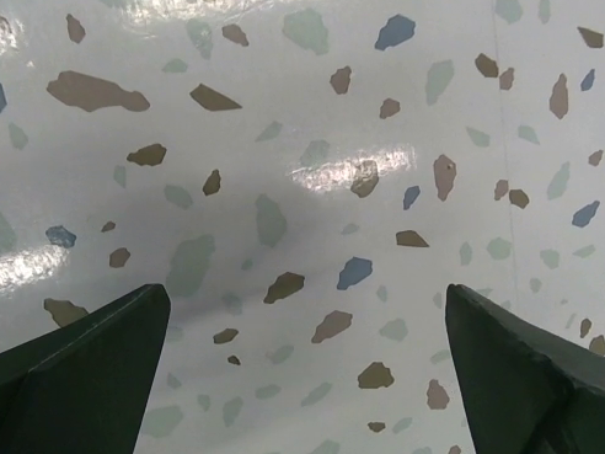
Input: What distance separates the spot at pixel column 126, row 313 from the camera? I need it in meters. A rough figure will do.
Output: Depth: 0.12 meters.
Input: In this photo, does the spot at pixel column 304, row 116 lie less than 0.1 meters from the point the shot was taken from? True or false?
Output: false
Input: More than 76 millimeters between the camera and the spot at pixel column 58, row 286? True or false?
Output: true
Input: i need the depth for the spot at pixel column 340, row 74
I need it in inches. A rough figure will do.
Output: Roughly 7 inches from the viewpoint.
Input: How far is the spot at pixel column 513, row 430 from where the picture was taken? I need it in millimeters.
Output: It's 94 millimeters away.
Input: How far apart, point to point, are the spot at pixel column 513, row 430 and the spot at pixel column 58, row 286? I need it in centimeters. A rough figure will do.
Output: Just about 16 centimeters.
